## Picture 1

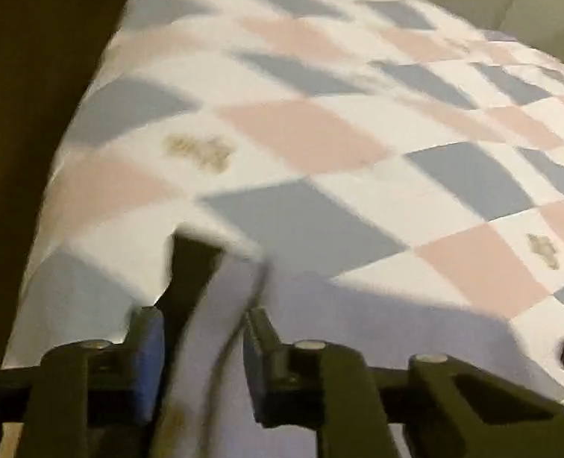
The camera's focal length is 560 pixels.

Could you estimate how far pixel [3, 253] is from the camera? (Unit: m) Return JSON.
{"value_m": 1.078}
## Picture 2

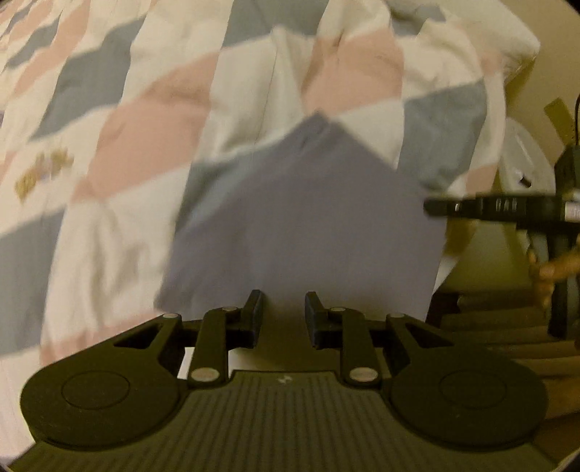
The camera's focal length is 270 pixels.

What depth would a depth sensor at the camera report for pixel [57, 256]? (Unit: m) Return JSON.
{"value_m": 0.176}
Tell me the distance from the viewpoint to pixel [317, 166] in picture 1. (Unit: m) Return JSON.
{"value_m": 0.636}
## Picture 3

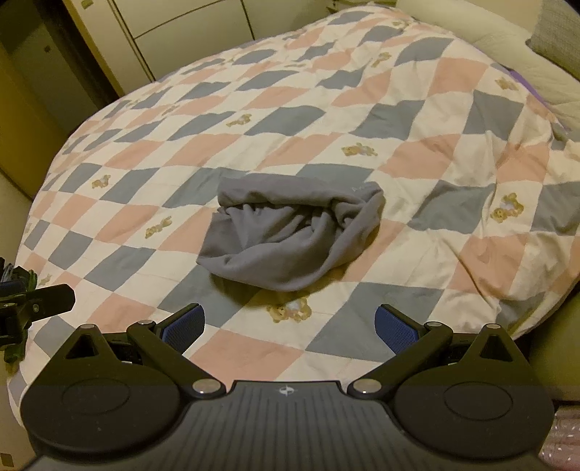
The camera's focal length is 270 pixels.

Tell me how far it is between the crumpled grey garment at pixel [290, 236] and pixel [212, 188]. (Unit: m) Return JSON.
{"value_m": 0.256}
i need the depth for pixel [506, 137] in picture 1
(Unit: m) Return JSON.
{"value_m": 0.892}
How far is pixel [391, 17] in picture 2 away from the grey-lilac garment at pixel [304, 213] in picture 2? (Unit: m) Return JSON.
{"value_m": 0.333}
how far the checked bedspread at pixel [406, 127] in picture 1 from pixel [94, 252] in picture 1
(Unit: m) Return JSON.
{"value_m": 0.438}
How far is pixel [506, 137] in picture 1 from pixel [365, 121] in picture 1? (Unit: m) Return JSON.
{"value_m": 0.333}
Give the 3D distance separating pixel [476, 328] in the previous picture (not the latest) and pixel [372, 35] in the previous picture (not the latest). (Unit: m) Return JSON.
{"value_m": 0.827}
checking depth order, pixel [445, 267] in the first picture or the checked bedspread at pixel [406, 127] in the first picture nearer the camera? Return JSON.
{"value": "pixel [445, 267] in the first picture"}
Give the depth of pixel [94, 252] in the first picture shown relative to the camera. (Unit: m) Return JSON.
{"value_m": 0.483}
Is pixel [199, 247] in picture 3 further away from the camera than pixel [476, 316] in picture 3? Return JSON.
{"value": true}
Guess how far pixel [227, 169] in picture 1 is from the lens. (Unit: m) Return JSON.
{"value_m": 0.595}
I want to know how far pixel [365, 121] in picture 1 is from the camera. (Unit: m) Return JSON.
{"value_m": 0.706}
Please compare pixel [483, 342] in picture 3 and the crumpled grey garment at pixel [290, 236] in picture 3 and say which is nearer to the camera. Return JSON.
{"value": "pixel [483, 342] in picture 3"}
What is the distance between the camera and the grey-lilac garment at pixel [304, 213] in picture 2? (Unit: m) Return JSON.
{"value_m": 0.217}
